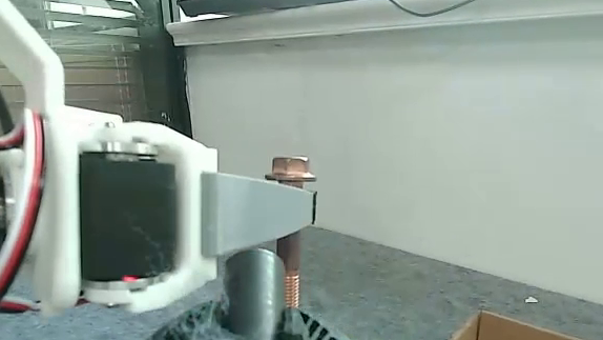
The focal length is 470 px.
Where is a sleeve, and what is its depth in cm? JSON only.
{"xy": [253, 308], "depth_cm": 11.3}
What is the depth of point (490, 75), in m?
0.441
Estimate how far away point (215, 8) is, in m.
0.637
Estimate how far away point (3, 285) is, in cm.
10.5
